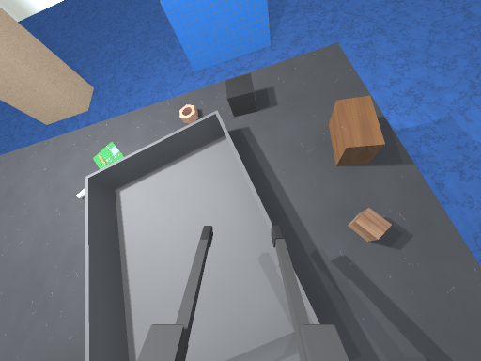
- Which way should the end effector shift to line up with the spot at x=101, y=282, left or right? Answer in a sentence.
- For alignment with the spot at x=101, y=282, the direction of travel is left.
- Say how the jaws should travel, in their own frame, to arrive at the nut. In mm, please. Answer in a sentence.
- To touch the nut, the robot must shift its gripper 113 millimetres left, 92 millimetres up and 252 millimetres forward.
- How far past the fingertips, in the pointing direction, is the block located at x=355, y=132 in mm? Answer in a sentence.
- The gripper's remaining advance to be level with the block located at x=355, y=132 is 86 millimetres.
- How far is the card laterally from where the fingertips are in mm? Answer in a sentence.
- The side-to-side move that centers the gripper on the card is 284 millimetres left.
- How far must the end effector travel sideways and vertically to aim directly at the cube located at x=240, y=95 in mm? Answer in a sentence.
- To face the cube located at x=240, y=95 head-on, the hand should translate 1 millimetre left and 123 millimetres up.
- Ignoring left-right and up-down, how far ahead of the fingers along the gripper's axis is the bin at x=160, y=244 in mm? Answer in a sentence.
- In the pointing direction, the distance still to close between the jaws and the bin is 69 millimetres.
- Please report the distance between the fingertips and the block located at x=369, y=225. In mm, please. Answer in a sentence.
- The gap between the jaw tips and the block located at x=369, y=225 is about 145 millimetres.
